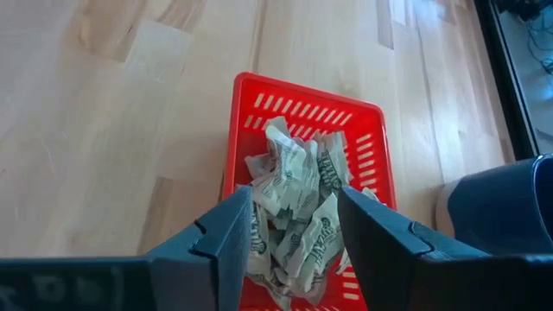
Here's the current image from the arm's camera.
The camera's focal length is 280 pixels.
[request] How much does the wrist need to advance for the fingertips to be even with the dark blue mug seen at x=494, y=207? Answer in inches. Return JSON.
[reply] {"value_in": 3.6}
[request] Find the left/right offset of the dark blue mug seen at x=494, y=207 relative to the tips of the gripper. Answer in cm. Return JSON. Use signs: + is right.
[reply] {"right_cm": 16.0}
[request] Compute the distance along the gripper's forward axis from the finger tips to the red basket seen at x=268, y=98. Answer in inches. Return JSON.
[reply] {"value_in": 3.8}
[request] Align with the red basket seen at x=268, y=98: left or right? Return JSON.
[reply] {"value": "left"}
